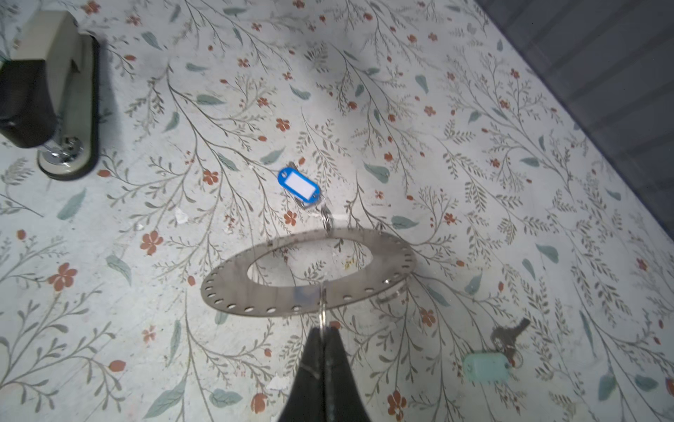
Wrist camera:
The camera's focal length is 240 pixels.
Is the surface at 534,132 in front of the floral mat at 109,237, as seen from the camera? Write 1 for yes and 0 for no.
0
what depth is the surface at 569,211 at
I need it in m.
0.311 m
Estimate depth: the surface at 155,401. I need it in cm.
17.5 cm
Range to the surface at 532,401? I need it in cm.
22.5 cm
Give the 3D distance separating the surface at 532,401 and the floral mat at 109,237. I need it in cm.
41.1 cm
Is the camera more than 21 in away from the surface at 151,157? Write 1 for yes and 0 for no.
0
